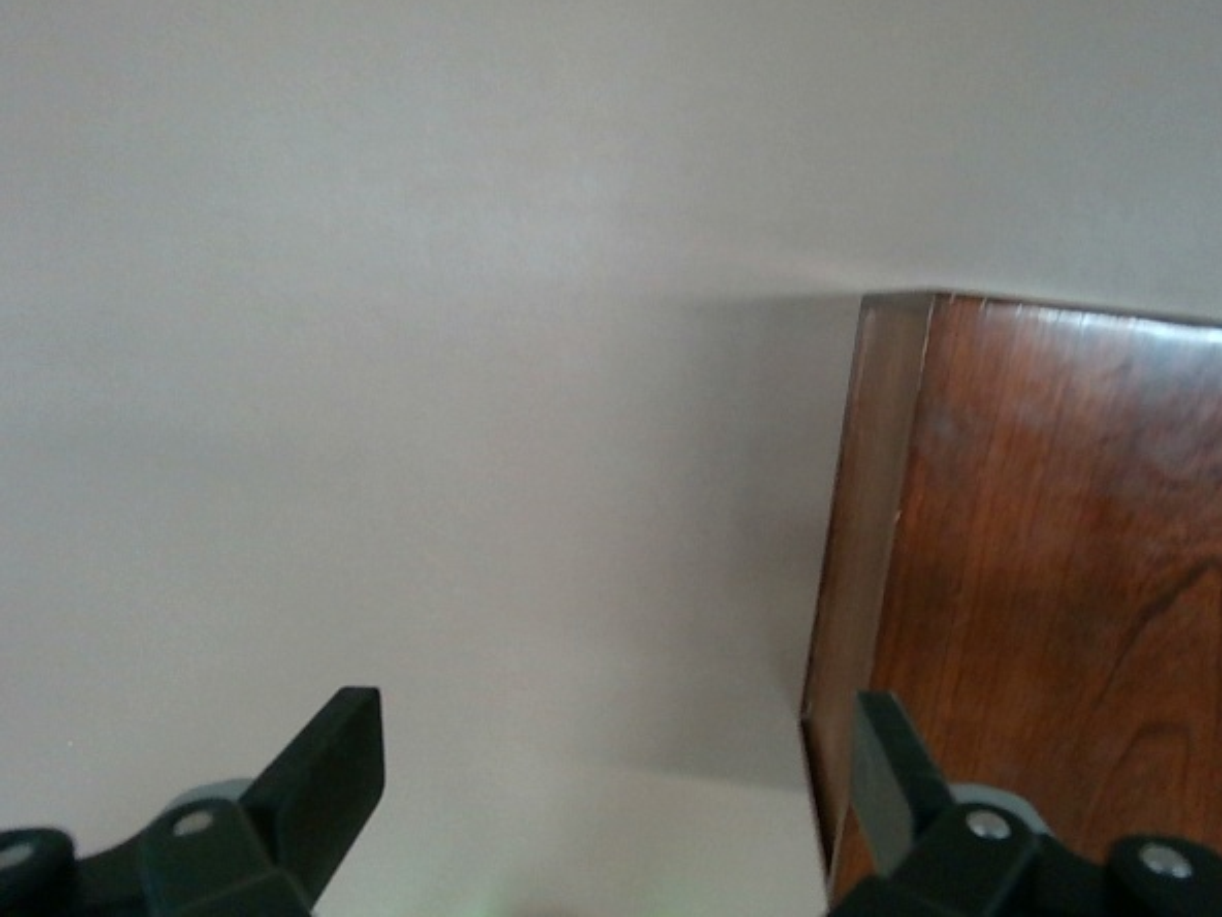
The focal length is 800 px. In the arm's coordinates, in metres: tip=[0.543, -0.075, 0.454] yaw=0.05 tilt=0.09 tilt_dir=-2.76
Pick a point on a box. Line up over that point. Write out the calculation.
Box: pixel (1097, 587)
Spot straight below the gripper: (702, 441)
Gap right in the picture ≈ 0.206 m
Gap up in the picture ≈ -0.048 m
Picture right, in the arm's axes = (cos(yaw), sin(yaw)) = (cos(0.05), sin(0.05)) = (0.999, 0.050)
Picture up, in the arm's axes = (-sin(yaw), cos(yaw)) = (-0.050, 0.999)
Move = gap right × picture right + gap up × picture up = 0.206 × (0.999, 0.050) + (-0.048) × (-0.050, 0.999) = (0.208, -0.038) m
Goal = tip + move = (0.543, -0.075) + (0.208, -0.038) = (0.751, -0.113) m
Length of the move = √(0.208² + (-0.038)²) = 0.211 m
Already lined up (within 0.02 m)? 0.211 ≥ 0.02, so no
